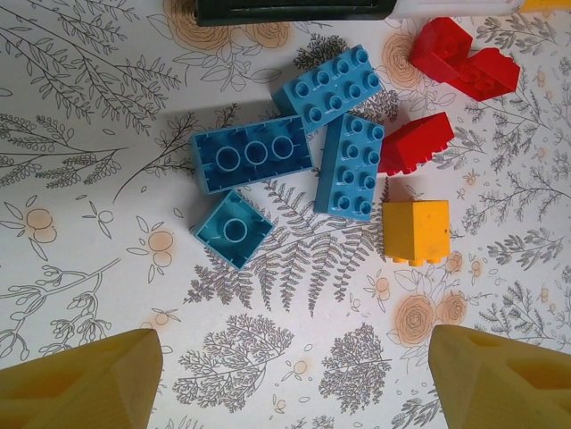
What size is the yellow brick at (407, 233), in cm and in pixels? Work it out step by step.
Physical size ≈ 4.3 cm
Endpoints: (383, 234), (449, 232)
Apparent size = √((449 − 383)² + (234 − 232)²) = 66 px
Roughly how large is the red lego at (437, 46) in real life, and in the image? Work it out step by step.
Physical size ≈ 3.7 cm
Endpoints: (418, 37), (464, 60)
Apparent size = √((464 − 418)² + (60 − 37)²) = 51 px
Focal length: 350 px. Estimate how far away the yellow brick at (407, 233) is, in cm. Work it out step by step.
Distance from the camera = focal length × physical size / apparent size = 350 × 4.3 / 66 = 22.8 cm
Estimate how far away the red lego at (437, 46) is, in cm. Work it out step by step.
Distance from the camera = focal length × physical size / apparent size = 350 × 3.7 / 51 = 25.4 cm
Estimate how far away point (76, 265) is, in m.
0.18
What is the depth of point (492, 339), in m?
0.08
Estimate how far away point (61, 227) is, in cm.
17.3
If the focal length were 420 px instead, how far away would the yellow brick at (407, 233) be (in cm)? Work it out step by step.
Distance from the camera = focal length × physical size / apparent size = 420 × 4.3 / 66 = 27.4 cm
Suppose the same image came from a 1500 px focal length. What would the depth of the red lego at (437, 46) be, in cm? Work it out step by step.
Distance from the camera = focal length × physical size / apparent size = 1500 × 3.7 / 51 = 108.8 cm
